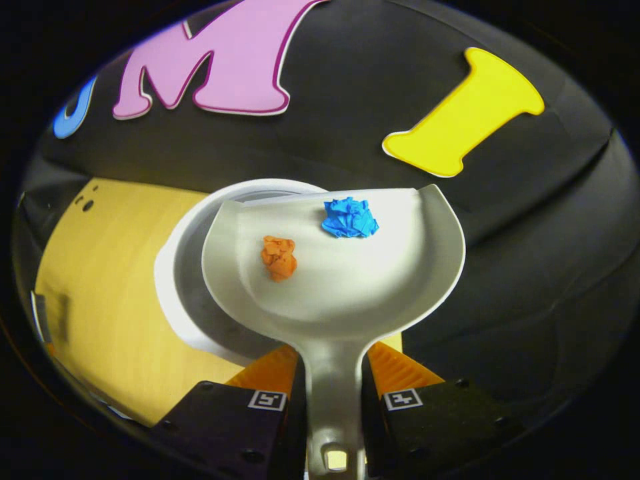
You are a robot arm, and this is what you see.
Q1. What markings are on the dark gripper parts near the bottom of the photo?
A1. They have small square black-and-white tags on them.

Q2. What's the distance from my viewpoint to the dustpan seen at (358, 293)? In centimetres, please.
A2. about 16.0 cm

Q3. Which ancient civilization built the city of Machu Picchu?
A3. The Inca civilization built Machu Picchu.

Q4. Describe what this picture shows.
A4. A gripper holds a pale dustpan with an orange and a blue crumpled piece on it, above a round light-coloured container, with large colourful letters on a black surface behind.

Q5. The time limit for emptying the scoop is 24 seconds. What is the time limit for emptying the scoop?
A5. 24 seconds

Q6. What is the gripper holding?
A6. It is holding a pale dustpan by its handle.

